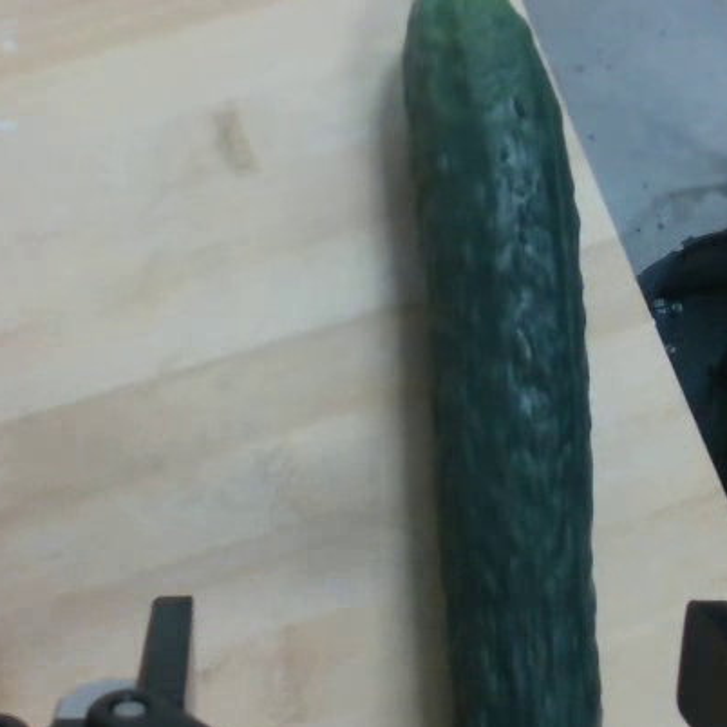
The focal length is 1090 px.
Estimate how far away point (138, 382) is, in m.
0.286
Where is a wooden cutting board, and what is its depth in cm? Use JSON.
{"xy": [94, 239], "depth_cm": 29.4}
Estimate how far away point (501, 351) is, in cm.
26.0
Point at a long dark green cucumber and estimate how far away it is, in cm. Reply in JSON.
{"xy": [489, 149], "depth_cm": 26.8}
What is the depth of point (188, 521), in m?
0.280
